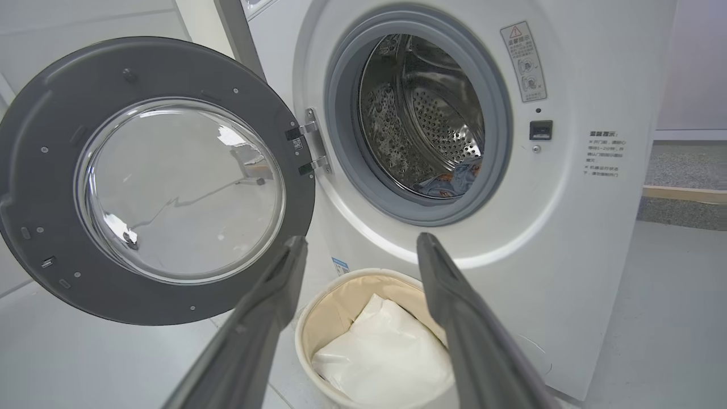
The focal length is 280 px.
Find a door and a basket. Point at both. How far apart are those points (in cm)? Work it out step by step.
Door: at (51, 125), depth ~ 33.5 cm
Basket: at (318, 324), depth ~ 56.4 cm
Gap across the image ~ 45.9 cm
Depth gap = 56.4 - 33.5 = 22.9 cm
Distance = sqrt(gap across the image**2 + depth gap**2) = sqrt(45.9**2 + 22.9**2) = 51.3 cm
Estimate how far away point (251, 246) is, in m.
0.536
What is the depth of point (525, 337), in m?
0.464
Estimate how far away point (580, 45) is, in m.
0.249
